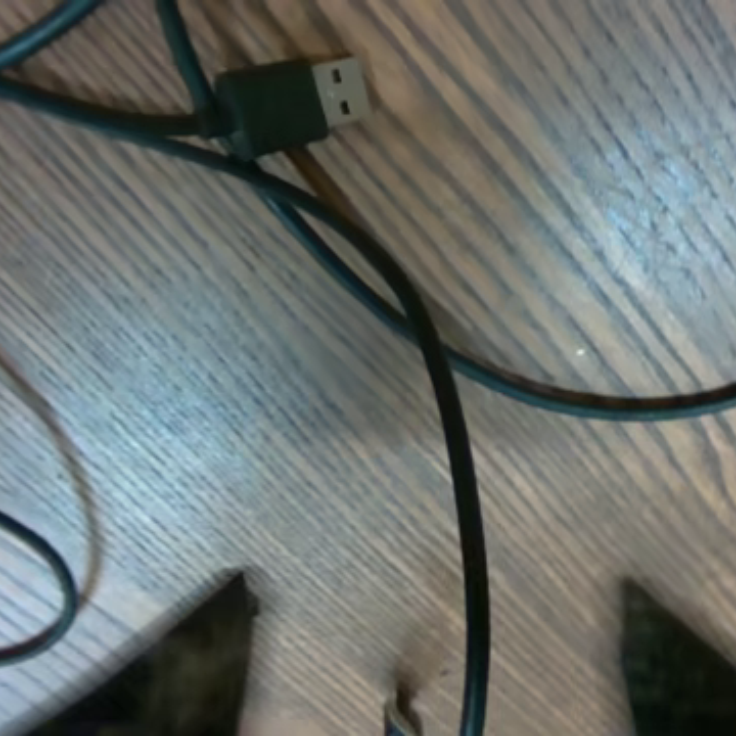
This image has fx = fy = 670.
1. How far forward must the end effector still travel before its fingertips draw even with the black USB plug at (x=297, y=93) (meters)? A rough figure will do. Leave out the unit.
0.06
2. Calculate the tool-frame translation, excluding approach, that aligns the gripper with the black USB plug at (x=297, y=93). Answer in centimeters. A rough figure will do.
3 to the left, 6 up
